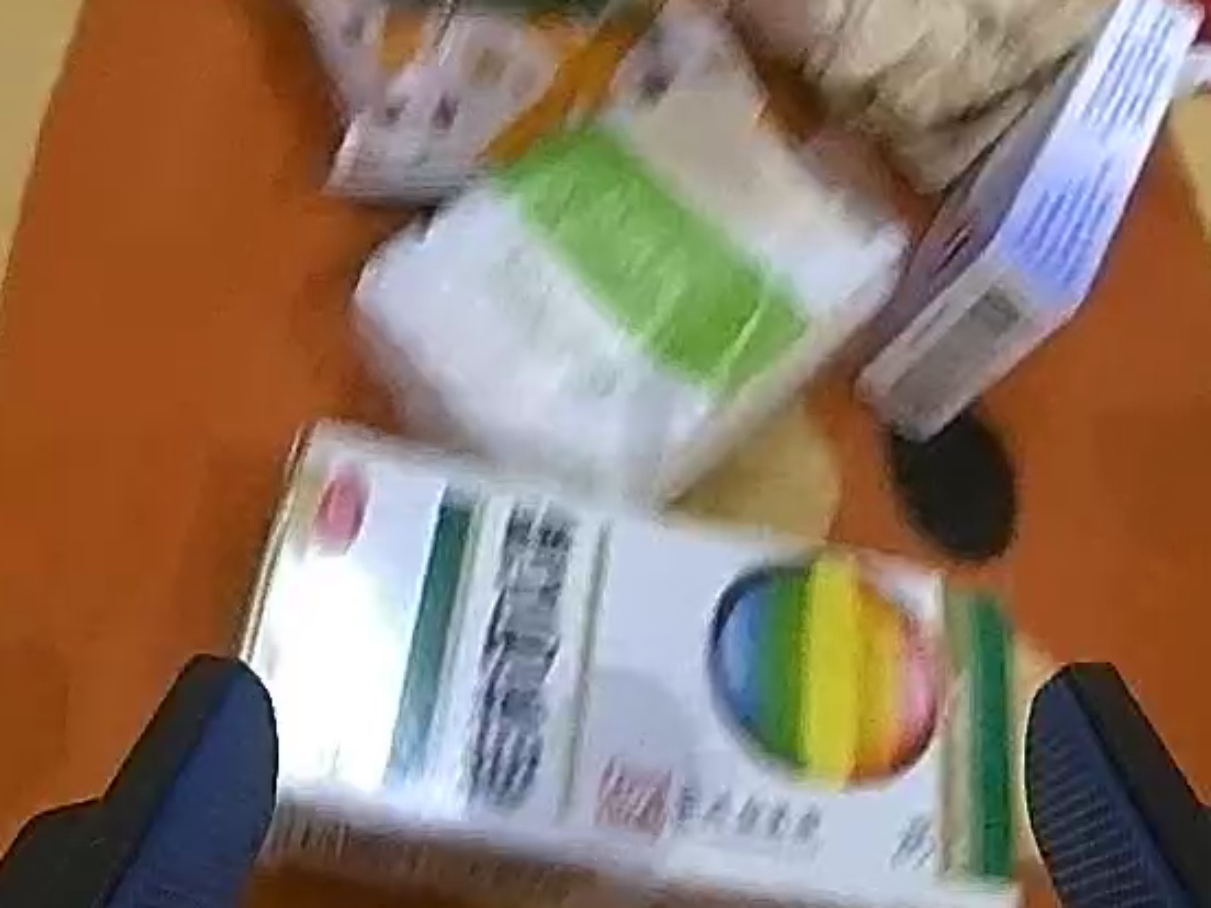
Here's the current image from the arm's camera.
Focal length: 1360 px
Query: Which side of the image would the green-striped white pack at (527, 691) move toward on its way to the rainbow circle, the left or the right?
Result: right
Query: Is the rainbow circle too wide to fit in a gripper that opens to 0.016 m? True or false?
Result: true
